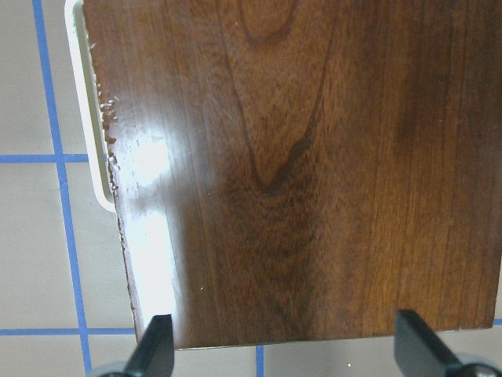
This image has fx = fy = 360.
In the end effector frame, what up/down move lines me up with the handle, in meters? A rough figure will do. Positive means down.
-0.17
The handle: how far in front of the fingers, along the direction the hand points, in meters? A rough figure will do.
0.12
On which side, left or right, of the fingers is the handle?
left
